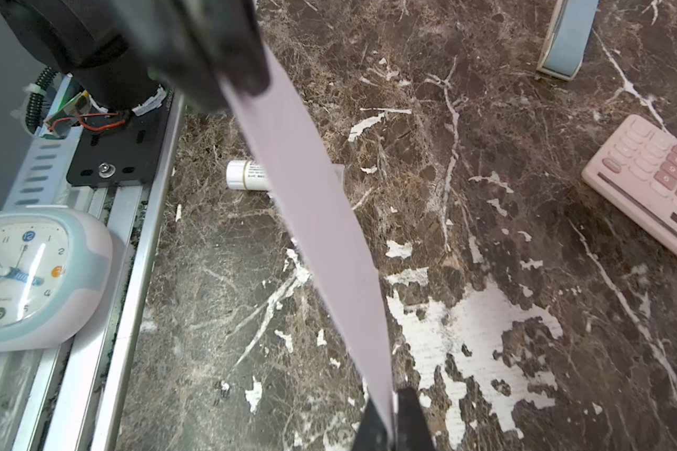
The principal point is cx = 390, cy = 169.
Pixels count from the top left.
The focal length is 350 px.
### The camera defines the axes x right, y down, z forward. What's the position of the clock relative to it in cm?
(-26.6, 6.9, 24.9)

### How far and in which direction is the calculator from the gripper's fingertips? Give it as x, y, z in cm using camera axes x right, y down, z forward.
(24.7, -5.0, 23.9)

